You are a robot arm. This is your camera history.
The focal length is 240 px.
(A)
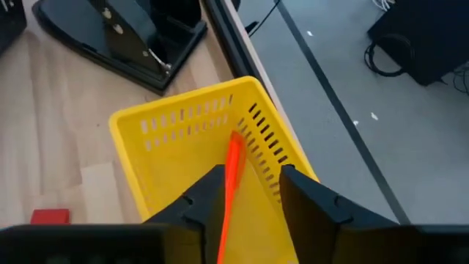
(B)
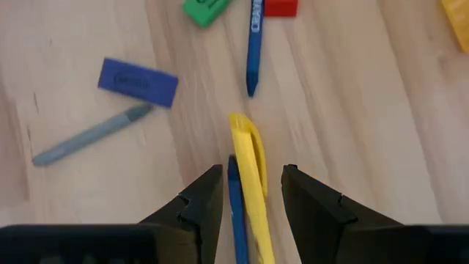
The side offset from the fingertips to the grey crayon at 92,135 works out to 4.2 inches left.
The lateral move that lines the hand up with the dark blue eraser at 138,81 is 2.8 inches left.
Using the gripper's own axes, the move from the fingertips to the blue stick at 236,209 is 0.3 inches left, 1.4 inches down and 0.8 inches forward.
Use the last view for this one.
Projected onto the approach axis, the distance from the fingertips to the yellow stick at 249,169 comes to 1.1 inches.
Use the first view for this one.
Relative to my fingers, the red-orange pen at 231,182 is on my left.
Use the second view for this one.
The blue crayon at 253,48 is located 3.1 inches from the end effector's fingertips.
